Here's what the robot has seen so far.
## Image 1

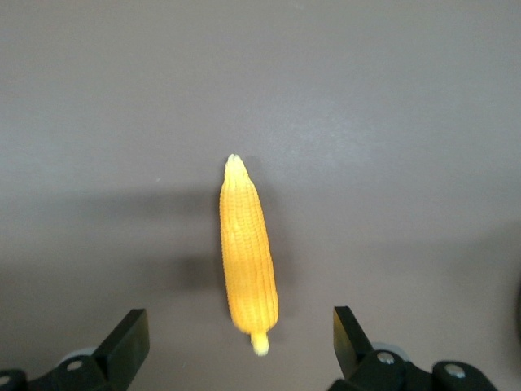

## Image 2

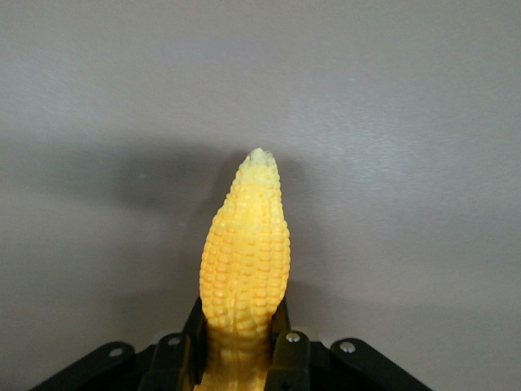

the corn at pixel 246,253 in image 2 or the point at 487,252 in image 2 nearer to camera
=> Looks like the corn at pixel 246,253 in image 2.
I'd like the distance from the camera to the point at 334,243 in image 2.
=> Estimated at 16.8 cm.
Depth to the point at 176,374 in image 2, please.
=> The point at 176,374 in image 2 sits about 9.0 cm away.
